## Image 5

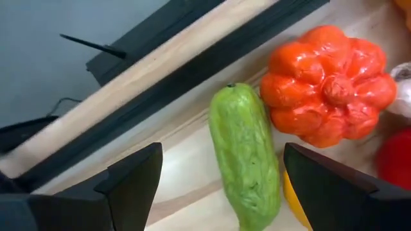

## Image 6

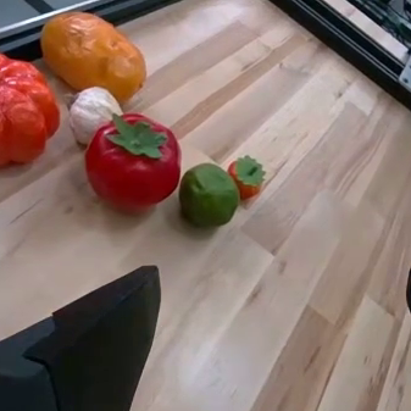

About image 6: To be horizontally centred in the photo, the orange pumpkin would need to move right.
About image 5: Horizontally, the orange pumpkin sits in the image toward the right.
